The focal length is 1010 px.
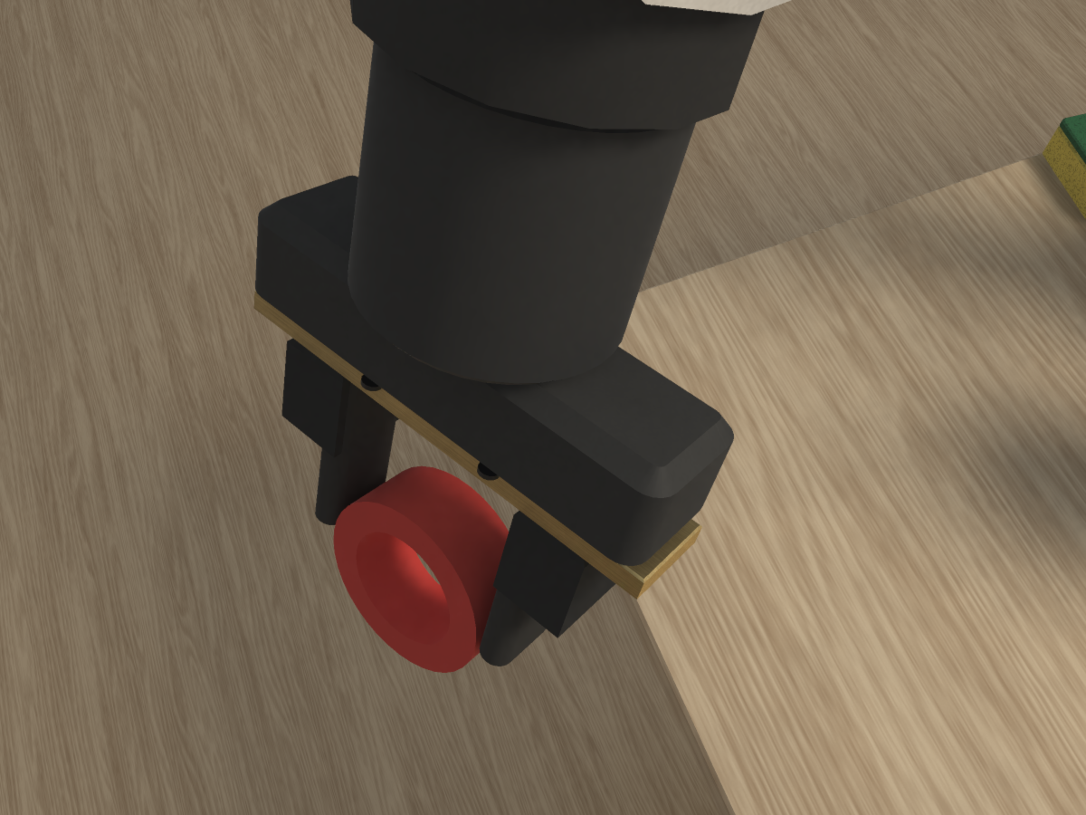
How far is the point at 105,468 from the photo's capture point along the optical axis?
4.805 feet

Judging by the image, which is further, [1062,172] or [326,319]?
[1062,172]

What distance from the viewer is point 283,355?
61.09 inches

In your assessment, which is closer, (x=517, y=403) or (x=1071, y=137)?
(x=517, y=403)

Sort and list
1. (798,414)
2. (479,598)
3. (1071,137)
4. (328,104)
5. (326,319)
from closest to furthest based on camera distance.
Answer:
1. (326,319)
2. (479,598)
3. (798,414)
4. (1071,137)
5. (328,104)

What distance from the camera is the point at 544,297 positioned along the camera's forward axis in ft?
0.556

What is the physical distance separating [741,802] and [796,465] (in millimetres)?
186

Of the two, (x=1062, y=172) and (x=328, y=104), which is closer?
(x=1062, y=172)

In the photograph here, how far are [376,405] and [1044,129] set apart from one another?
1.823 meters

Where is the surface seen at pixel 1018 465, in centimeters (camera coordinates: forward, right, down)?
(57.3, 26.9, 3.3)

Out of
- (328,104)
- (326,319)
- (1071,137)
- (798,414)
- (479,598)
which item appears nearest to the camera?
(326,319)

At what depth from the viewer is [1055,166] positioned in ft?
2.195

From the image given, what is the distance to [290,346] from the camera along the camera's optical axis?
0.232 meters

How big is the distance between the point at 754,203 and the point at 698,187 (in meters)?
0.097

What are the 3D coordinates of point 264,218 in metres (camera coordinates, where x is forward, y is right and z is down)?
(0.213, -0.059, -0.040)

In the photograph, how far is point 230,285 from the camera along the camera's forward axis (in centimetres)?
161.5

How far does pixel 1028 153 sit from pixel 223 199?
53.79 inches

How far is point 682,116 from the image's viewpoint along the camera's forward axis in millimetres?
149

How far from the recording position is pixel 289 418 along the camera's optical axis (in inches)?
9.68

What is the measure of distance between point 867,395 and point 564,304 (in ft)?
1.521

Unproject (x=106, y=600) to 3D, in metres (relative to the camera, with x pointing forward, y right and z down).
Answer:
(1.370, -0.591, 0.261)

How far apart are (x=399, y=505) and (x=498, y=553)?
26mm

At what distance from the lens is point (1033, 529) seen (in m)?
0.555
